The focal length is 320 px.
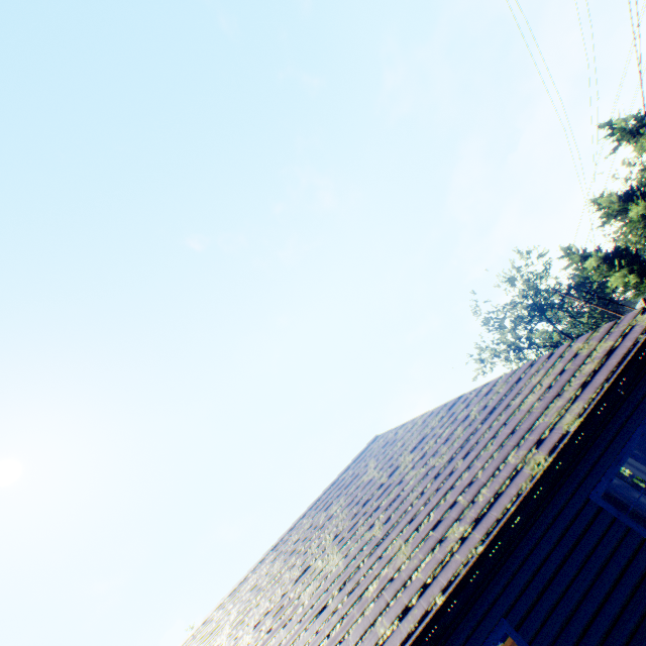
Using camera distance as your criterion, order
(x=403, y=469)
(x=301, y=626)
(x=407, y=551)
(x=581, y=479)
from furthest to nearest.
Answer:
(x=403, y=469) → (x=301, y=626) → (x=407, y=551) → (x=581, y=479)

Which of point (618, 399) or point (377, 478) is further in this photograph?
point (377, 478)

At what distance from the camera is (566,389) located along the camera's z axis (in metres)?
6.06

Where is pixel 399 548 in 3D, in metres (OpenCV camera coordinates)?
(1.42, 4.19, 6.00)

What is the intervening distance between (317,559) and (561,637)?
17.0 ft

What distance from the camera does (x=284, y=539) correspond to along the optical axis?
33.9 ft

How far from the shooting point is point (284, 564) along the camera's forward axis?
8930mm

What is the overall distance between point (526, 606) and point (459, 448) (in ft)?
9.63

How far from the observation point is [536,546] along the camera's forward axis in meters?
4.70

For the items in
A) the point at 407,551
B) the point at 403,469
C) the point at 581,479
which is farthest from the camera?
the point at 403,469

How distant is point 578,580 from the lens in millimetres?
4359

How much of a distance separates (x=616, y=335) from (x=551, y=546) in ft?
13.5

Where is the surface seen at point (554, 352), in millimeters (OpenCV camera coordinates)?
(5253, 675, 7324)

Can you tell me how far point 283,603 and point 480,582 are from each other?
17.2 ft

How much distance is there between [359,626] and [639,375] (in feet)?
20.6

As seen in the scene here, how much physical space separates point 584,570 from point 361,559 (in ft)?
12.5

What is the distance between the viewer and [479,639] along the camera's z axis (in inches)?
171

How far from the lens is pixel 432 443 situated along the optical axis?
8.16 m

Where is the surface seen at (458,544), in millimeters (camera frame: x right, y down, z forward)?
(2129, 3475, 5066)

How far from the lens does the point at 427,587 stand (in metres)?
4.86

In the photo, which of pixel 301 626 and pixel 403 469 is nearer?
pixel 301 626

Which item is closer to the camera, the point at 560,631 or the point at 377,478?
the point at 560,631

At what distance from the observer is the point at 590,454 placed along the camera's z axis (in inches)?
202
